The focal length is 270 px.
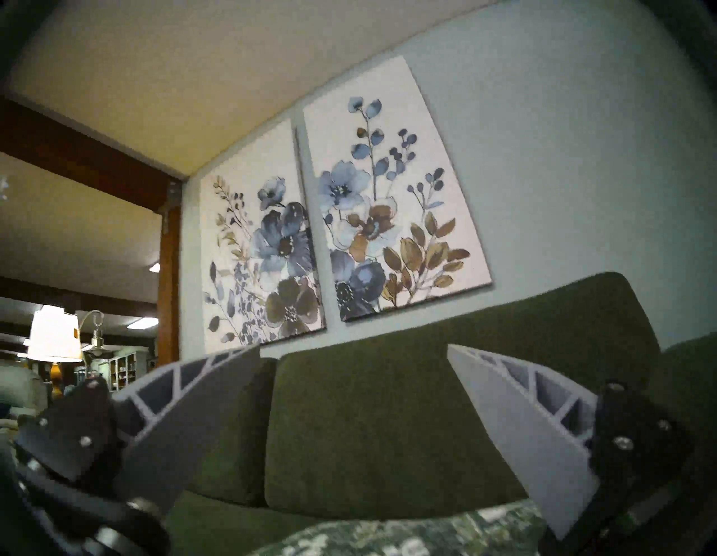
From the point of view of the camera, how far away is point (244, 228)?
1.519 metres

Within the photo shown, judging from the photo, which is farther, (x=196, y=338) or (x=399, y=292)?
(x=196, y=338)

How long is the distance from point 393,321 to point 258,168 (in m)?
1.189

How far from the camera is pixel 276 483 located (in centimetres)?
64.9

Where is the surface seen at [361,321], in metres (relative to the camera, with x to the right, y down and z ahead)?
(0.030, 0.199, 1.135)

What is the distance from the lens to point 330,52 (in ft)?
4.467

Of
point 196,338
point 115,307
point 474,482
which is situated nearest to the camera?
point 474,482

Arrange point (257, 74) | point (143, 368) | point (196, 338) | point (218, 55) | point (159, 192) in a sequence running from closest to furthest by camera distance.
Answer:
point (218, 55) → point (257, 74) → point (196, 338) → point (159, 192) → point (143, 368)

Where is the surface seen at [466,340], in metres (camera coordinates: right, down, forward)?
(0.257, 0.151, 0.608)

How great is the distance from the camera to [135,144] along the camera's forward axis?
5.251 feet

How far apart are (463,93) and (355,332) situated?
1.157m

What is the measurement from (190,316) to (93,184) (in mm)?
1145

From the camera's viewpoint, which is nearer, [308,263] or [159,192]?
[308,263]

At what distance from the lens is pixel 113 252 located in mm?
2735

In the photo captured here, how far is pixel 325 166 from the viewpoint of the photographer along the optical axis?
4.377 feet

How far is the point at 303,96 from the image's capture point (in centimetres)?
159.7

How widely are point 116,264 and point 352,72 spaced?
349.3 cm

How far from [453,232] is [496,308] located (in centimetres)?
44.5

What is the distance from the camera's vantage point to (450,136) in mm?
1111

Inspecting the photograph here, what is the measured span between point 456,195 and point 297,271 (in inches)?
30.64

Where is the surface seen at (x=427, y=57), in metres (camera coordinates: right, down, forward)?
(0.371, -1.093, 1.235)

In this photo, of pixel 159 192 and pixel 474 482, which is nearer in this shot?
pixel 474 482

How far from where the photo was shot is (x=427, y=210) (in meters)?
1.070
